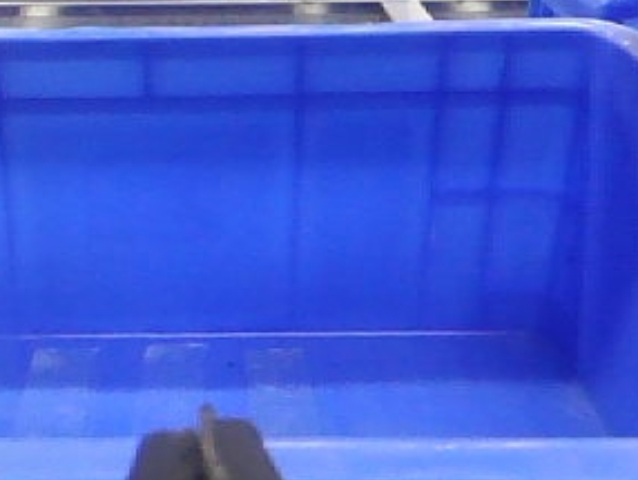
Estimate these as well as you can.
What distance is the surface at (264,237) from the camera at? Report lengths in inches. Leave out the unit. 20.6
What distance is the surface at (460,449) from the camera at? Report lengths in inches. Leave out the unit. 8.4
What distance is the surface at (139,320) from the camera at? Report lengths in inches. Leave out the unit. 21.1
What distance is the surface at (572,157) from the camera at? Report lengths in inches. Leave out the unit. 20.2
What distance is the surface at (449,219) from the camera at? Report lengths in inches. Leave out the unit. 20.8
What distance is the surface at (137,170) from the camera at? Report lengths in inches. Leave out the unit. 19.8
